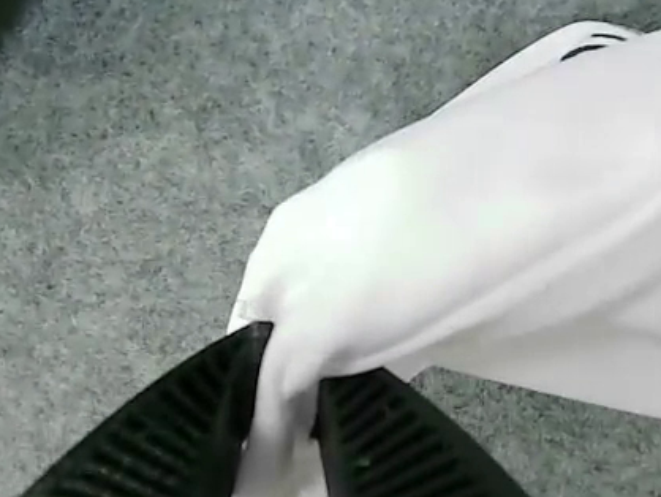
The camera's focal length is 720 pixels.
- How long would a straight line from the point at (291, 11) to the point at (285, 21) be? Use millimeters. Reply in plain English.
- The distance is about 3 mm.
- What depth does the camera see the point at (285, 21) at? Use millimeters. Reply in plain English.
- It's 177 mm away.
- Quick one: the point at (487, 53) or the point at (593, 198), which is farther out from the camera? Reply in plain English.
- The farther one is the point at (487, 53).
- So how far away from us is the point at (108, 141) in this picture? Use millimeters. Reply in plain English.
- I'd say 194 mm.
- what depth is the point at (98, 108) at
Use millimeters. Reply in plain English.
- About 193 mm from the camera.
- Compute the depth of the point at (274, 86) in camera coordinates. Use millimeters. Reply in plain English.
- Close to 181 mm.
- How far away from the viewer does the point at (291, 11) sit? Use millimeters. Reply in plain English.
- 176 mm from the camera.
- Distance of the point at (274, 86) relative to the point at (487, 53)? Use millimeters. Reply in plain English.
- Straight line: 53 mm.
